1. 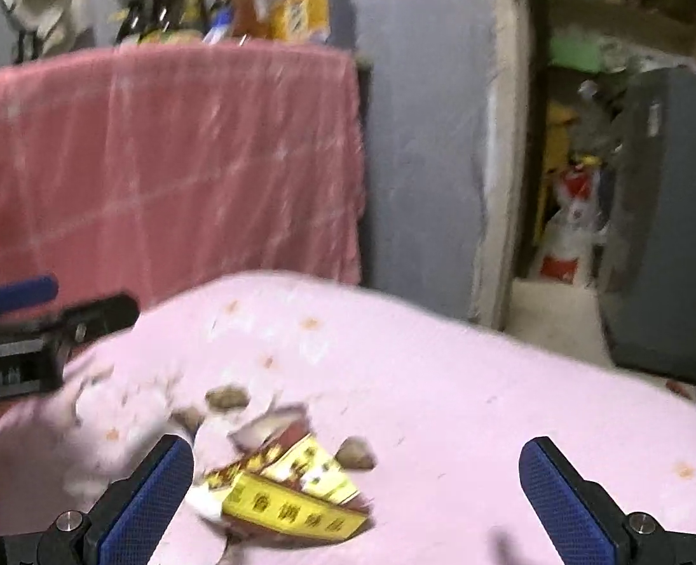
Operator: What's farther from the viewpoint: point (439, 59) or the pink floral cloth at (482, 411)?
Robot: Point (439, 59) is further away.
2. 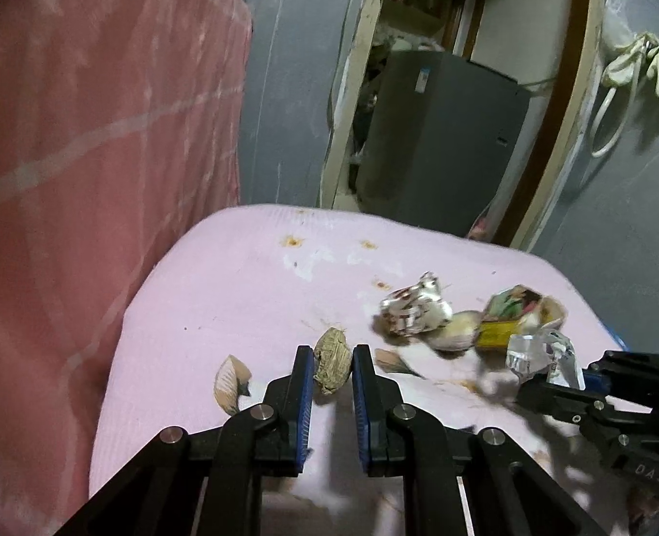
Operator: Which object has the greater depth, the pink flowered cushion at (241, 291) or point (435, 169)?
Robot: Probably point (435, 169).
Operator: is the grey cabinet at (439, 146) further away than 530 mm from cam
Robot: Yes
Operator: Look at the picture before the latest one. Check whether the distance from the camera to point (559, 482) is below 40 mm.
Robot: No
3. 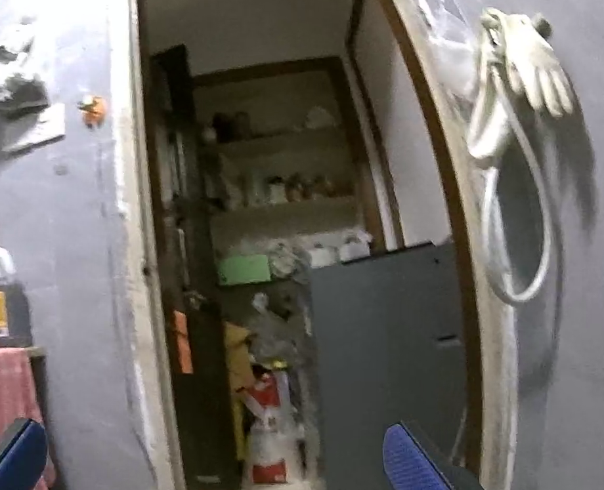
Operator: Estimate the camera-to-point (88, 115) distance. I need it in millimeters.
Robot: 773 mm or so.
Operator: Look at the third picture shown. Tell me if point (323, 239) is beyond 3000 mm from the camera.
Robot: No
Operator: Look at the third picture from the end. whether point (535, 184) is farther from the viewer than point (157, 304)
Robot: Yes
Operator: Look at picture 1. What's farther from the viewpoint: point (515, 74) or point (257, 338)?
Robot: Point (515, 74) is the farther one.
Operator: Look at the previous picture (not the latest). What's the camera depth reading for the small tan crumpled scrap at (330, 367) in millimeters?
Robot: Looks like 111 mm.
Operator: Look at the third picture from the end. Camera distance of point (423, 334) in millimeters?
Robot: It's 284 mm away.
